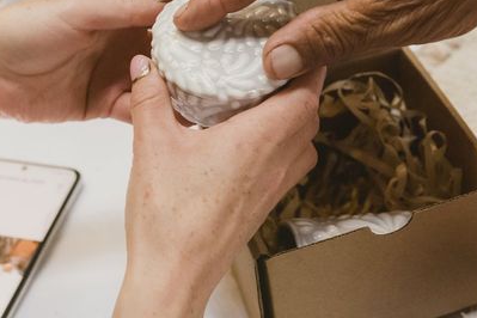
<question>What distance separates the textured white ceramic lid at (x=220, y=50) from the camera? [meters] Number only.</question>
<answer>0.637</answer>
